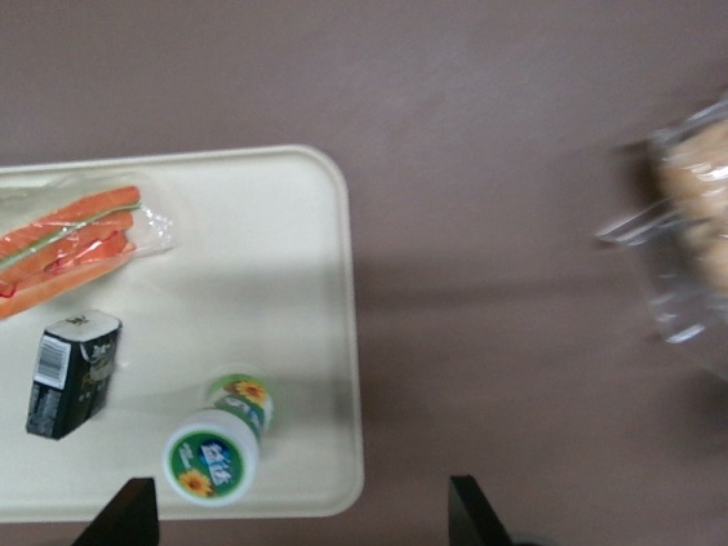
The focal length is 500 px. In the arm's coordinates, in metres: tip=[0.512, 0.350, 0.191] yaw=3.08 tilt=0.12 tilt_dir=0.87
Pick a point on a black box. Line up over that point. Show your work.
Black box: at (76, 354)
Where the gripper would land: (345, 324)
Error right in the picture ~ -0.162 m
Error up in the picture ~ -0.004 m
Picture right, in the arm's axes = (cos(yaw), sin(yaw)) = (cos(3.08), sin(3.08)) = (-0.998, 0.062)
Picture up, in the arm's axes = (-sin(yaw), cos(yaw)) = (-0.062, -0.998)
Move = error right * picture right + error up * picture up = -0.162 * (-0.998, 0.062) + (-0.004) * (-0.062, -0.998) = (0.162, -0.006) m
New position = tip + move = (0.512, 0.350) + (0.162, -0.006) = (0.674, 0.344) m
Distance to move = sqrt(0.162**2 + (-0.006)**2) = 0.162 m
Already lined up (within 0.02 m)? 0.162 >= 0.02, so no
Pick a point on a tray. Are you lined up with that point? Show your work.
Tray: at (251, 289)
Where the gripper would land: (345, 324)
Error right in the picture ~ -0.065 m
Error up in the picture ~ 0.025 m
Picture right, in the arm's axes = (cos(yaw), sin(yaw)) = (cos(3.08), sin(3.08)) = (-0.998, 0.062)
Picture up, in the arm's axes = (-sin(yaw), cos(yaw)) = (-0.062, -0.998)
Move = error right * picture right + error up * picture up = -0.065 * (-0.998, 0.062) + 0.025 * (-0.062, -0.998) = (0.063, -0.029) m
New position = tip + move = (0.512, 0.350) + (0.063, -0.029) = (0.575, 0.321) m
Distance to move = sqrt(0.063**2 + (-0.029)**2) = 0.069 m
Lined up (within 0.02 m)? 0.069 >= 0.02, so no
